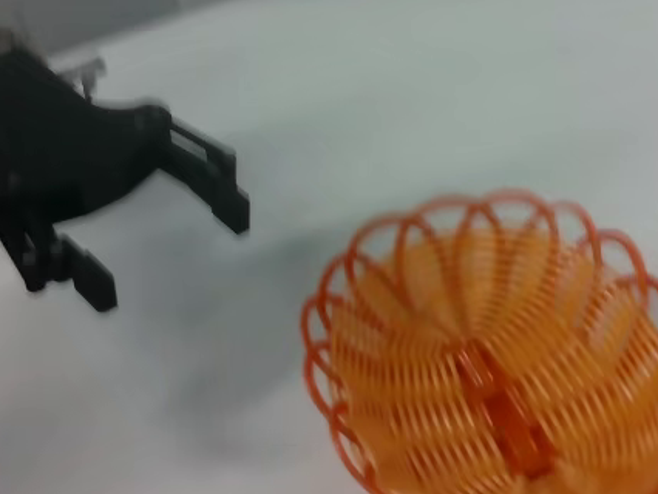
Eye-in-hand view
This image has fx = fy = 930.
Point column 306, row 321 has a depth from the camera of 14 in.
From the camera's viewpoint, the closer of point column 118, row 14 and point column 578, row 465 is point column 578, row 465.
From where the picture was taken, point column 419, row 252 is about 16 in away.
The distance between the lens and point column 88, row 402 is 16 in.
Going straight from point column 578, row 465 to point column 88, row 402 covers 8 in.
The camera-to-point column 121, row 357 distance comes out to 17 in.
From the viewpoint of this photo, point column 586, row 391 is 13 in away.
